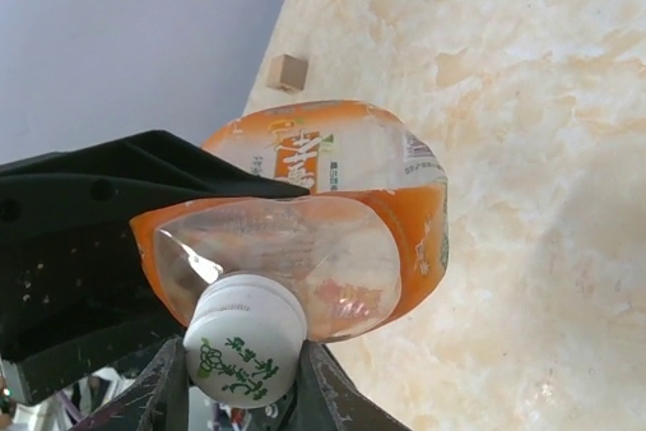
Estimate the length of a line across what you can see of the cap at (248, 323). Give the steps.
Actual size ≈ 3.5 cm
Opposite edges: (227, 403), (261, 276)
Size in pixels = √((261 - 227)² + (403 - 276)²) = 131 px
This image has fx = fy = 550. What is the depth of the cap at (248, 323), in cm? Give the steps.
Distance = focal length · actual size / size in pixels = 550 · 3.5 / 131 = 14.7 cm
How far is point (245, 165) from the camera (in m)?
0.248
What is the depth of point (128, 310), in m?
0.228
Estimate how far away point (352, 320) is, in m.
0.180
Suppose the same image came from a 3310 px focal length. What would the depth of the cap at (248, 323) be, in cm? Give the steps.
Distance = focal length · actual size / size in pixels = 3310 · 3.5 / 131 = 88.4 cm
